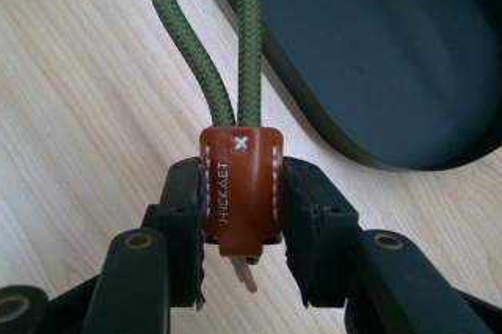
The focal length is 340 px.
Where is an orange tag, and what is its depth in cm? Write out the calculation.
Location: (239, 149)
Opposite edges: (240, 127), (240, 256)
Apparent span = 256 - 127 = 129 px
Actual span ≈ 3.6 cm
Depth = focal length × actual span / apparent span = 340 × 3.6 / 129 = 9.5 cm
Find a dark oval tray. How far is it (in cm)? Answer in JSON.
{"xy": [405, 57], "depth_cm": 23.2}
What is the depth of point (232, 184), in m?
0.095
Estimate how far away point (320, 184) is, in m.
0.087
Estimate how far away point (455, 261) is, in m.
0.226
